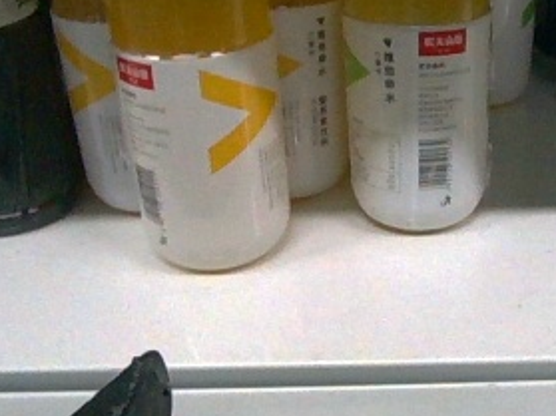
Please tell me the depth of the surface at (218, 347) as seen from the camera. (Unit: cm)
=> 32.2
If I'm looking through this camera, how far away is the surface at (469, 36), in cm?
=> 32.9
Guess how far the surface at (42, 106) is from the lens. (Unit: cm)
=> 38.9
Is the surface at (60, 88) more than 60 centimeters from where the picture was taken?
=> No.
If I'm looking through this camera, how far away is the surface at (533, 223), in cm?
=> 37.6
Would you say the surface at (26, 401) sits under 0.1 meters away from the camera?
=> No.
